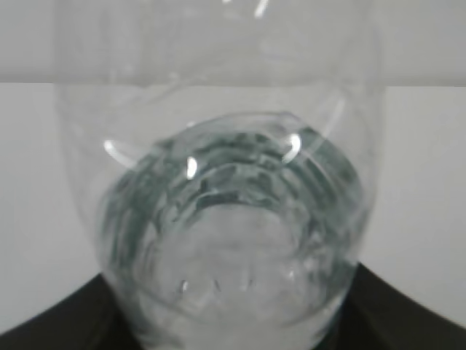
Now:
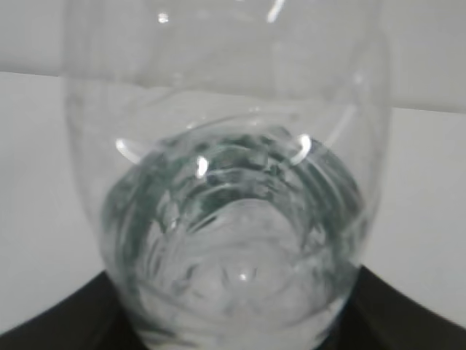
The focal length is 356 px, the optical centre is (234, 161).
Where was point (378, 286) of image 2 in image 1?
on the gripper
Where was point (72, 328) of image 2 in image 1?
on the gripper
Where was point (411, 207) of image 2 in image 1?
[453, 227]
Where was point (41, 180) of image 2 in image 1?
out of view
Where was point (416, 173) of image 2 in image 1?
[452, 171]
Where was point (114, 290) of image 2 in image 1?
on the gripper
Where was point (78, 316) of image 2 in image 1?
on the gripper
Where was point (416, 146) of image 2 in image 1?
[444, 133]
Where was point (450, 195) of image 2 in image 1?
out of view
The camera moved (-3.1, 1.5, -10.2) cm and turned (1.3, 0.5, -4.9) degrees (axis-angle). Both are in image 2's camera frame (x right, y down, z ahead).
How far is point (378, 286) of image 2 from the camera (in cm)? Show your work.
Same point in image 1: it moves with the camera, so can't triangulate
Depth by eye: about 8.1 cm
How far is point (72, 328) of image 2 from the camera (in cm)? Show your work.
Same point in image 1: it moves with the camera, so can't triangulate
Depth by eye: about 6.5 cm
